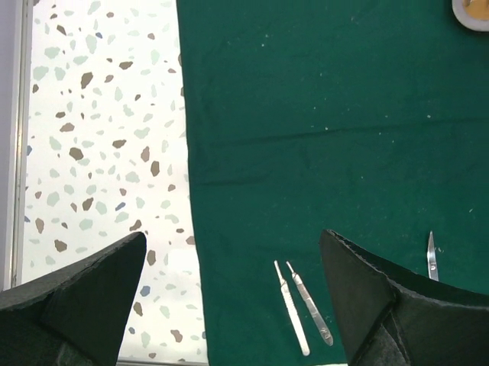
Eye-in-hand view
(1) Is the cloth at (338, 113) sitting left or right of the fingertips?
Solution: right
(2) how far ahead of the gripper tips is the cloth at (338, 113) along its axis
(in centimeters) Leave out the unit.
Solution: 24.0
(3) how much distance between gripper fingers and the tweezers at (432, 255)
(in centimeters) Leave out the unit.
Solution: 33.1
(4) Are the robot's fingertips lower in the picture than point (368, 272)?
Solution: no
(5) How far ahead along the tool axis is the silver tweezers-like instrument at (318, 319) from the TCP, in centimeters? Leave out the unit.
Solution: 4.2
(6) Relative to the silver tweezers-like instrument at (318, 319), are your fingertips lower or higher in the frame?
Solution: higher
